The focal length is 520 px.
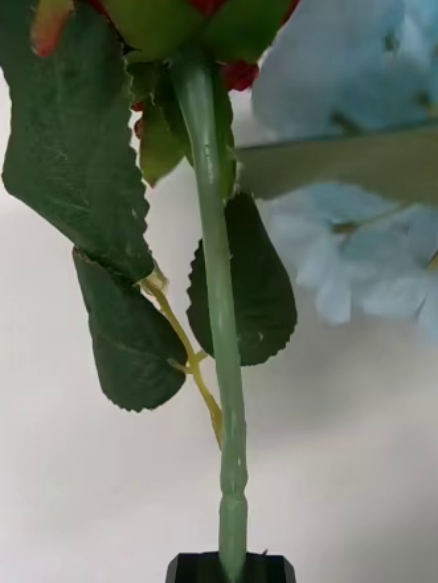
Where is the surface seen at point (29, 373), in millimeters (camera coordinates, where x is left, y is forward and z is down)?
(75, 207, 33)

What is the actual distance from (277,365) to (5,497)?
11.7 cm

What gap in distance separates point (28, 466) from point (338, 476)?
0.12 m

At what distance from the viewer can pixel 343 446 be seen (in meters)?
0.20

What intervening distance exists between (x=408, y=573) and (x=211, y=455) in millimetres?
86

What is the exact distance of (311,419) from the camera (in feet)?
0.65

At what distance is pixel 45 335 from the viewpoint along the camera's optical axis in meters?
0.21

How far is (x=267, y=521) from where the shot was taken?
7.62 inches

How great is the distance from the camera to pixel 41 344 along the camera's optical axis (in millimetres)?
209

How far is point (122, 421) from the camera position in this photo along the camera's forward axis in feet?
0.66

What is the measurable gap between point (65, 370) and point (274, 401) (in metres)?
0.08

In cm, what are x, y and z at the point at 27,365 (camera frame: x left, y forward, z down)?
(7.6, 20.7, 3.0)

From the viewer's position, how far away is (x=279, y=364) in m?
0.20

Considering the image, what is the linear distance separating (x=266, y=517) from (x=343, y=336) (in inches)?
2.99

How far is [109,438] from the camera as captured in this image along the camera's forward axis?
0.660 feet

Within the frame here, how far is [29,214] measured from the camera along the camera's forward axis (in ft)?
0.71

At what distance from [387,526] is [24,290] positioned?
0.17m

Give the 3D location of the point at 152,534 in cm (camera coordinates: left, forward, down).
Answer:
(2.5, 19.5, 9.3)
